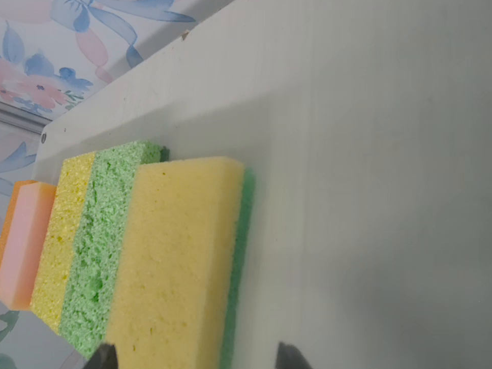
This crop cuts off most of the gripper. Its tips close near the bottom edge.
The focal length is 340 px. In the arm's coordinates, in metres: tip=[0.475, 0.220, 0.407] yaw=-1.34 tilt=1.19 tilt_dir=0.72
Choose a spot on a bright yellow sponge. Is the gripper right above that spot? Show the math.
Bright yellow sponge: at (77, 167)
Going straight down, the gripper lands at: (279, 363)
Error right in the image ≈ -0.164 m
Error up in the image ≈ 0.133 m
Image right, in the arm's axes = (cos(yaw), sin(yaw)) = (cos(-1.34), sin(-1.34)) = (0.229, -0.973)
Image up, in the arm's axes = (-sin(yaw), cos(yaw)) = (0.973, 0.229)
Move = error right · image right + error up · image up = -0.164 · (0.229, -0.973) + 0.133 · (0.973, 0.229) = (0.092, 0.190) m
Goal = tip + move = (0.475, 0.220) + (0.092, 0.190) = (0.567, 0.410) m
Distance to move = √(0.092² + 0.190²) = 0.211 m
Lined up (within 0.02 m)? 0.211 ≥ 0.02, so no
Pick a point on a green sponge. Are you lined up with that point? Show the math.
Green sponge: at (97, 246)
Going straight down, the gripper lands at: (279, 363)
Error right in the image ≈ -0.109 m
Error up in the image ≈ 0.060 m
Image right, in the arm's axes = (cos(yaw), sin(yaw)) = (cos(-1.34), sin(-1.34)) = (0.229, -0.973)
Image up, in the arm's axes = (-sin(yaw), cos(yaw)) = (0.973, 0.229)
Move = error right · image right + error up · image up = -0.109 · (0.229, -0.973) + 0.060 · (0.973, 0.229) = (0.033, 0.120) m
Goal = tip + move = (0.475, 0.220) + (0.033, 0.120) = (0.508, 0.340) m
Distance to move = √(0.033² + 0.120²) = 0.124 m
Lined up (within 0.02 m)? 0.124 ≥ 0.02, so no
